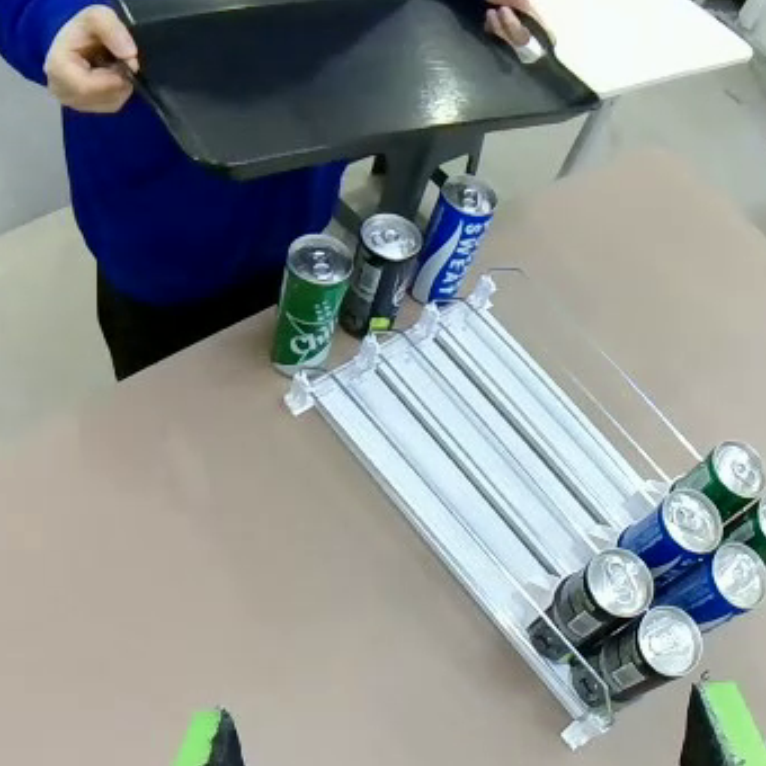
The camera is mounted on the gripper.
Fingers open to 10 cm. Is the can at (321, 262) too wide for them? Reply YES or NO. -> NO.
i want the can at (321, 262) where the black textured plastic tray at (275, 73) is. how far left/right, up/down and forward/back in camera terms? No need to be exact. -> Left by 4 cm, up by 17 cm, back by 0 cm.
